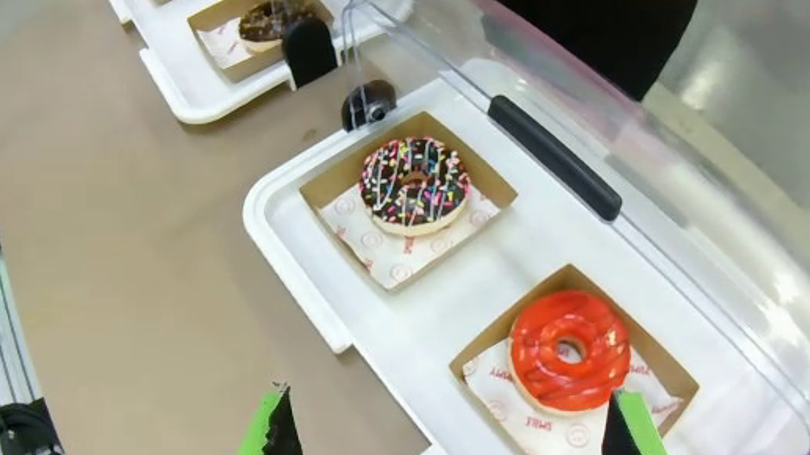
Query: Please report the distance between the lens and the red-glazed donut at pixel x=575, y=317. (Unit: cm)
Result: Close to 40.7 centimetres.
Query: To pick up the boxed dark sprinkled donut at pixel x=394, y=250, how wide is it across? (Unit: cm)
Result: About 13.8 centimetres across.
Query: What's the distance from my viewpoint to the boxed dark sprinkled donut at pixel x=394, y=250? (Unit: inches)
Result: Depth: 18.9 inches.
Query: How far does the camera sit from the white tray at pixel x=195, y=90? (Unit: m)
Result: That's 0.588 metres.
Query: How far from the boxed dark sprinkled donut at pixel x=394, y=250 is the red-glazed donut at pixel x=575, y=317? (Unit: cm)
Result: approx 16.3 centimetres
